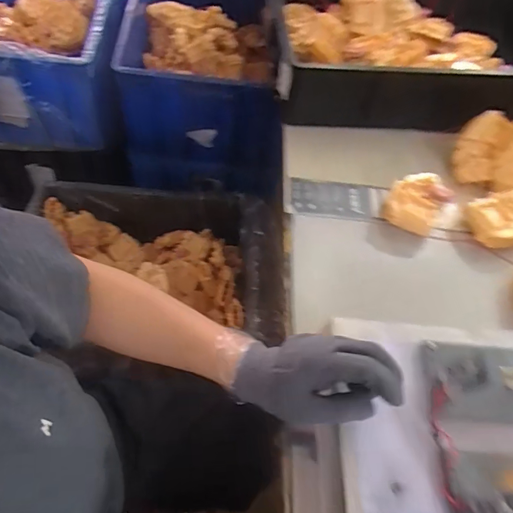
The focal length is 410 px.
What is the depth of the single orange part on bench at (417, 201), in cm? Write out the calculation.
Edges: (433, 173), (399, 228)
Physical size ≈ 8.9 cm
Size in pixels = √((433 − 399)² + (228 − 173)²) = 65 px
Depth = focal length × physical size ÷ size in pixels = 410 × 8.9 ÷ 65 = 56.1 cm
